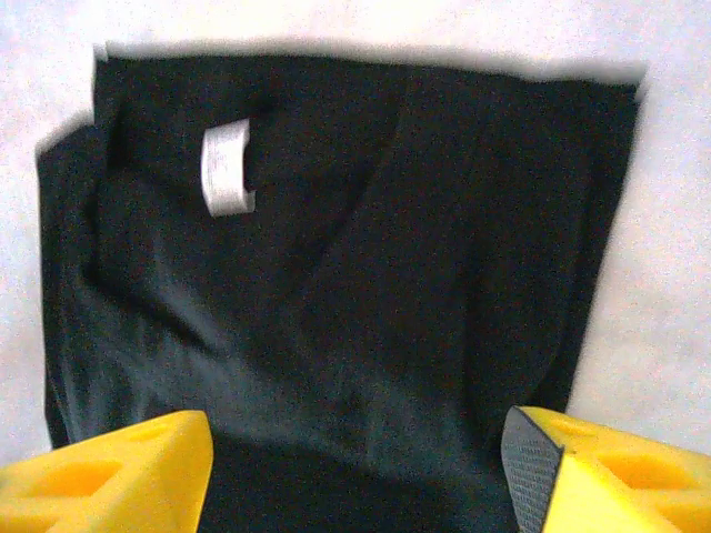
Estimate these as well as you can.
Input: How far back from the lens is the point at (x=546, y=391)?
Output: Close to 5.4 in.
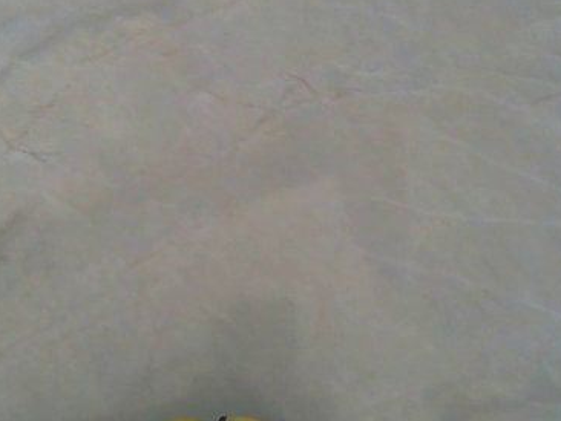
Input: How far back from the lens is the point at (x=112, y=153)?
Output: Close to 7.5 in.
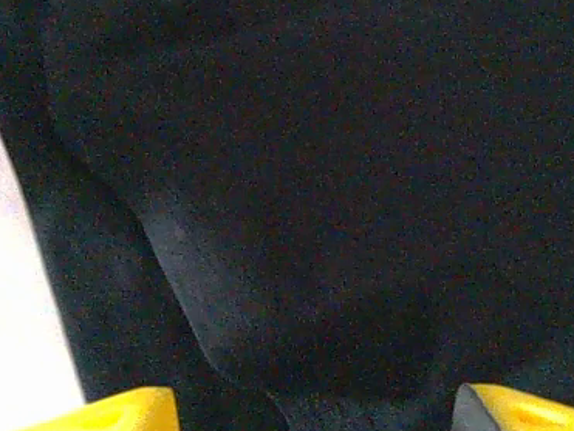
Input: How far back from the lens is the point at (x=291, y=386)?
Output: Close to 6.7 in.
